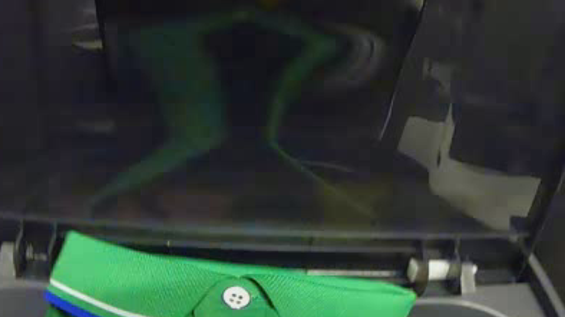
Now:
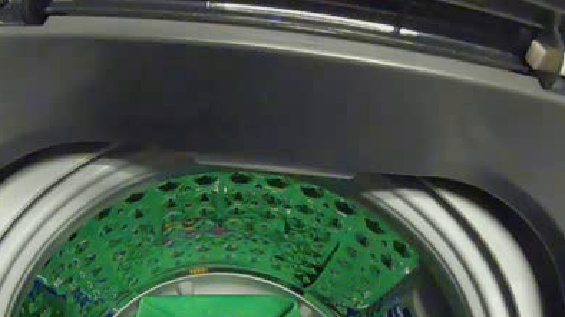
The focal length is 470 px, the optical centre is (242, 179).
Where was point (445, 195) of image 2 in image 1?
out of view
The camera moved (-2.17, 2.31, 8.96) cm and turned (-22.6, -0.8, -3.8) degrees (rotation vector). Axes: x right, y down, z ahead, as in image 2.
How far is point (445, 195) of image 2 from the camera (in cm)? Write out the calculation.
Match in image 1: out of view, so can't triangulate
Estimated depth ≈ 20.6 cm
